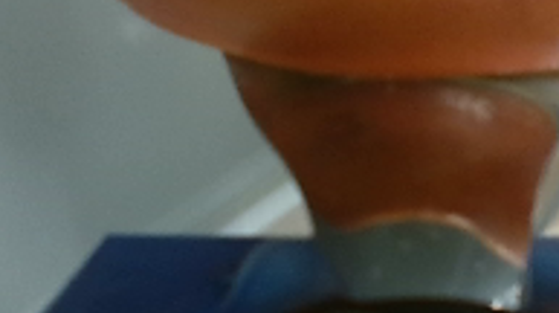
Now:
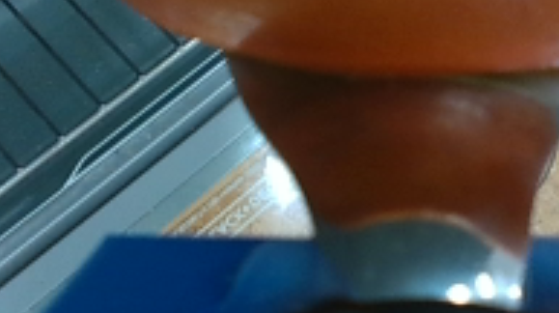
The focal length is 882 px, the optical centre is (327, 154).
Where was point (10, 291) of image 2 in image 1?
out of view
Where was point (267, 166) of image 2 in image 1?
out of view
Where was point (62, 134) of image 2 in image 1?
out of view
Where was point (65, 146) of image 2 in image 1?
out of view
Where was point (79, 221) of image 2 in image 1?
out of view
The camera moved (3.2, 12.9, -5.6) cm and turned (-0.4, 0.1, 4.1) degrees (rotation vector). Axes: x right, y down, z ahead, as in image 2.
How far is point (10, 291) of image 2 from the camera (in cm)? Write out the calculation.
Match in image 1: out of view, so can't triangulate
Depth by eye ~ 35.3 cm
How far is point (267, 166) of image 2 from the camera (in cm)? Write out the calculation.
Match in image 1: out of view, so can't triangulate
Depth by eye ~ 44.9 cm
